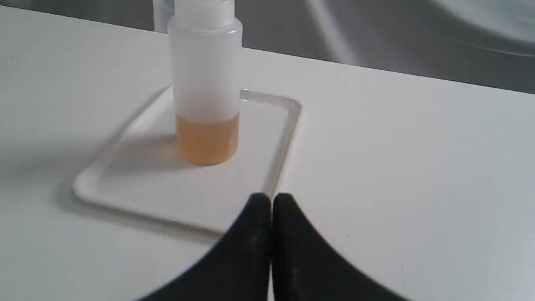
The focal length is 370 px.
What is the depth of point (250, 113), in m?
0.508
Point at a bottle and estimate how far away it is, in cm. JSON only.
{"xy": [205, 29], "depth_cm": 32.9}
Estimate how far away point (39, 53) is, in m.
0.584
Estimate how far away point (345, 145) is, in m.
0.469
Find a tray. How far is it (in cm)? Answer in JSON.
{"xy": [138, 181], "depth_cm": 37.7}
